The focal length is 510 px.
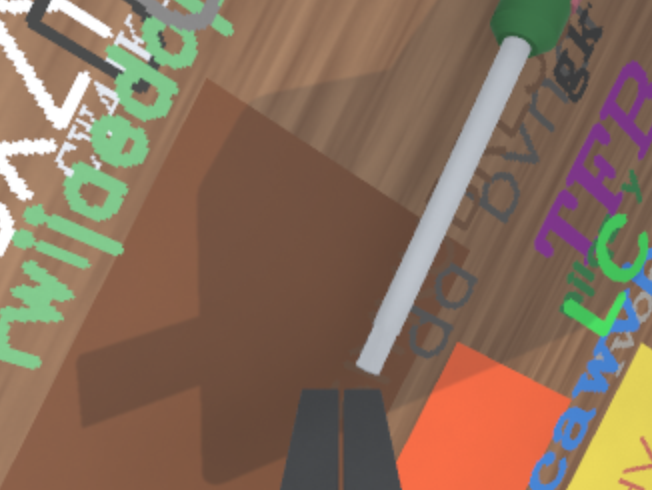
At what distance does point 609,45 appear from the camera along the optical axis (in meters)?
0.137

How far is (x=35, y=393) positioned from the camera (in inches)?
3.67

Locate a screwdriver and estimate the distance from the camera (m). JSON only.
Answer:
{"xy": [521, 35], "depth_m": 0.111}

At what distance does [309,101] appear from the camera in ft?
0.349

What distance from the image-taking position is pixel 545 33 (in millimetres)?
110

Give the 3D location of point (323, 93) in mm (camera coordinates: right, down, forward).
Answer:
(0, -30, 107)

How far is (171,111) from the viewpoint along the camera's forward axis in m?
0.096

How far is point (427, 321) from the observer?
127 millimetres

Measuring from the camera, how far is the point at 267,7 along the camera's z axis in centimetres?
10.1

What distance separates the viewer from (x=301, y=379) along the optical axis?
115 mm

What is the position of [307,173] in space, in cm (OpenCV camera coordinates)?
(-0.4, -1.4, 10.8)
